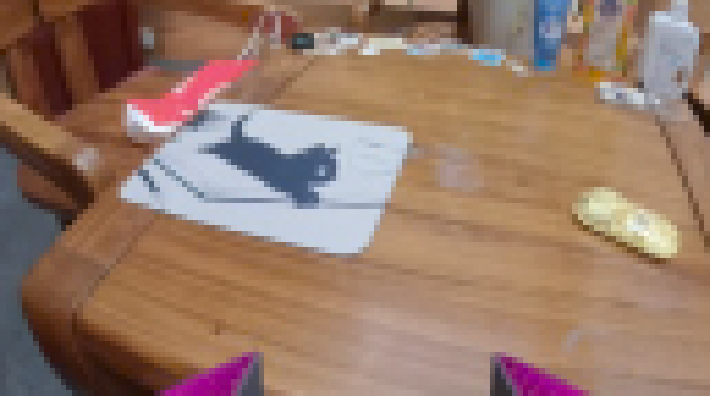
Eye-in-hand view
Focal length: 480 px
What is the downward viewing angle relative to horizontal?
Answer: 38°
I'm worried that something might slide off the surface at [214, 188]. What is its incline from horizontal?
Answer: 1°
